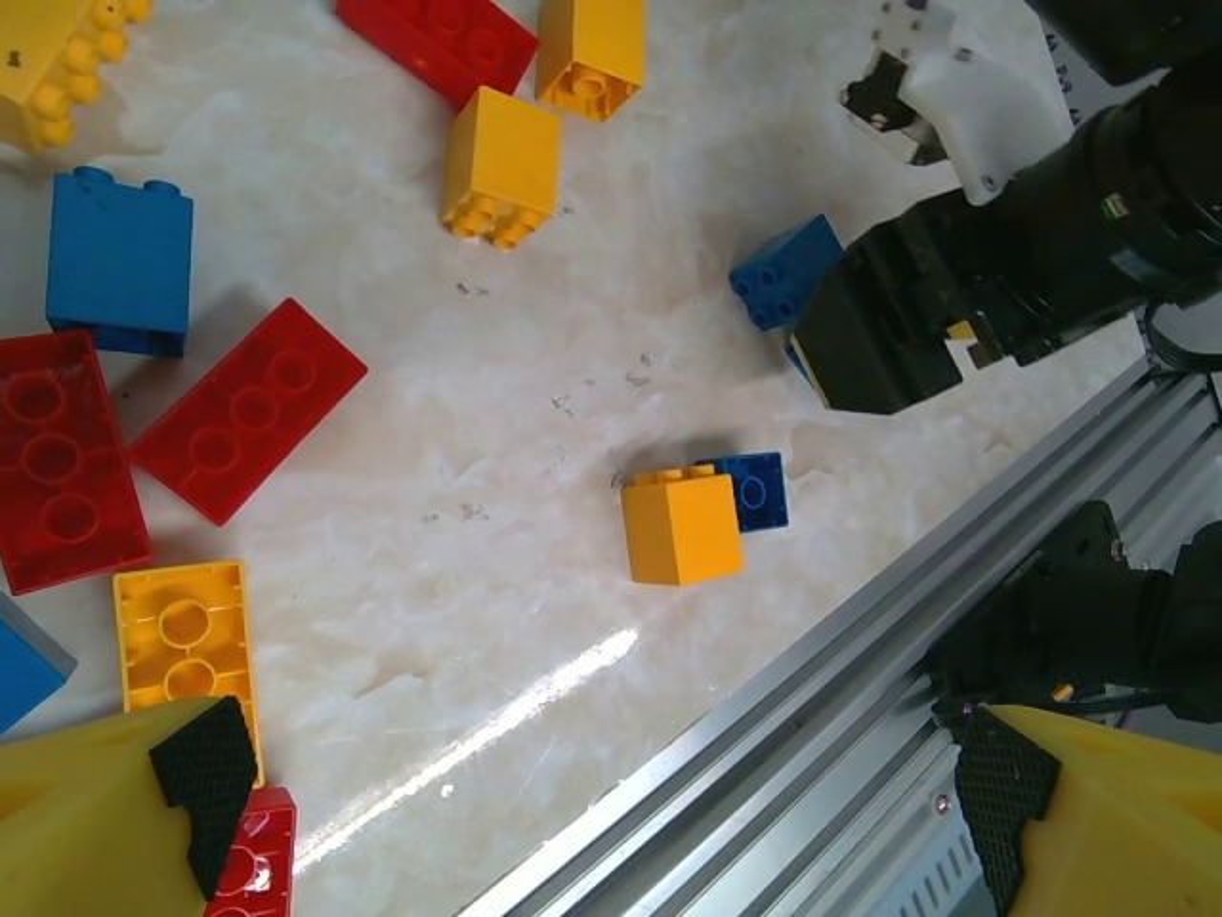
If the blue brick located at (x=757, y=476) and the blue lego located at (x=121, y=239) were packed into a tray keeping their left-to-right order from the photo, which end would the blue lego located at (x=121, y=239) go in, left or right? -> left
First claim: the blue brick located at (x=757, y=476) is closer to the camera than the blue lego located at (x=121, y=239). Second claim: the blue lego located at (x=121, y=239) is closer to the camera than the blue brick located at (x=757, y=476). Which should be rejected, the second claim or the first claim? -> the first claim
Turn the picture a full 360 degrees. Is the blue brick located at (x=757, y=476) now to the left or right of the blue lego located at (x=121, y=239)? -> right
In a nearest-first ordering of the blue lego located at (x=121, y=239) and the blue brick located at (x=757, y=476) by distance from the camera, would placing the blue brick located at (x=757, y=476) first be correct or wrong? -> wrong
